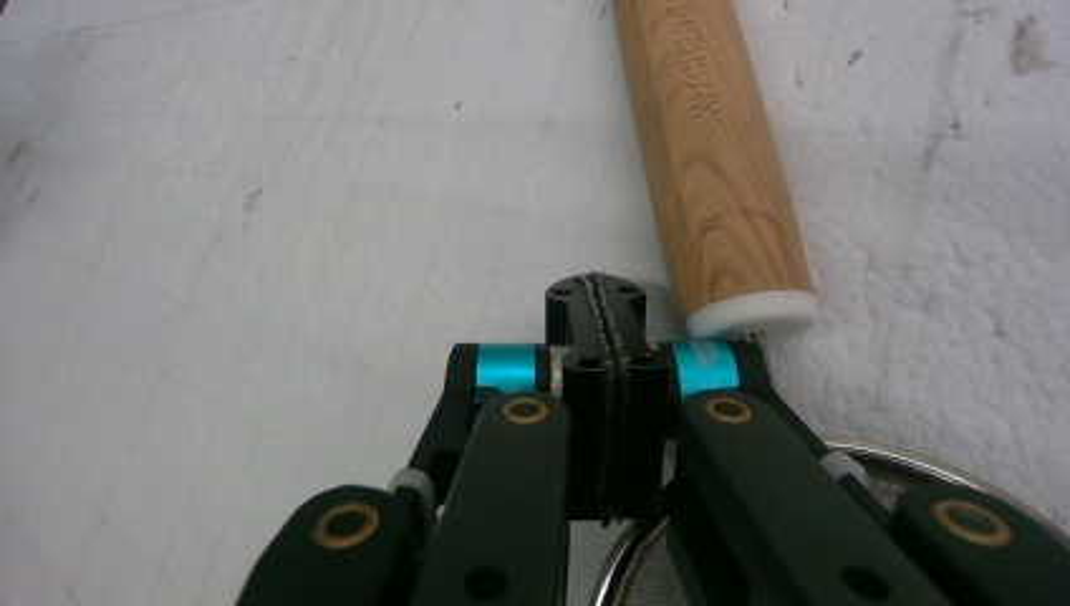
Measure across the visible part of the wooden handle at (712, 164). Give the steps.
Physical size ≈ 2.2 cm
Edge pixels: (646, 181), (776, 148)
Size in the image = √((776 - 646)² + (181 - 148)²) = 134 px
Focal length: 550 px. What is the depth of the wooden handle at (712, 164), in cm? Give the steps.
Depth = focal length × physical size / size in the image = 550 × 2.2 / 134 = 9.0 cm
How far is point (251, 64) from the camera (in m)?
0.21
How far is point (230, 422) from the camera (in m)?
0.16
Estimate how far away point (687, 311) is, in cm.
7.9
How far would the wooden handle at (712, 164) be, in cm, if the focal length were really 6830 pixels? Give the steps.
Depth = focal length × physical size / size in the image = 6830 × 2.2 / 134 = 112.1 cm
